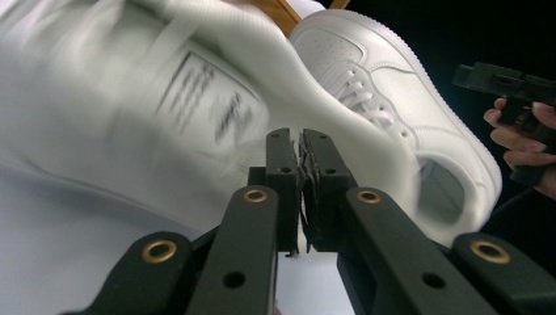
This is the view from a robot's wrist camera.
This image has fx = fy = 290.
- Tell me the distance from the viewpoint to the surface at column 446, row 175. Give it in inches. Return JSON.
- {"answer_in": 11.2}
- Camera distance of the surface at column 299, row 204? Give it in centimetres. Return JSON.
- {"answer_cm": 9.2}
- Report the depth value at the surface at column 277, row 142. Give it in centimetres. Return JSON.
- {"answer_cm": 10.7}
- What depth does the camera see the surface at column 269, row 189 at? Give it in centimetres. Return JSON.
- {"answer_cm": 8.0}
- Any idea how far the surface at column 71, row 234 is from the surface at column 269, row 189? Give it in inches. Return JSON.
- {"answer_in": 4.9}
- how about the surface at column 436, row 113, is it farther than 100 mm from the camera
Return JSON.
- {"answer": true}
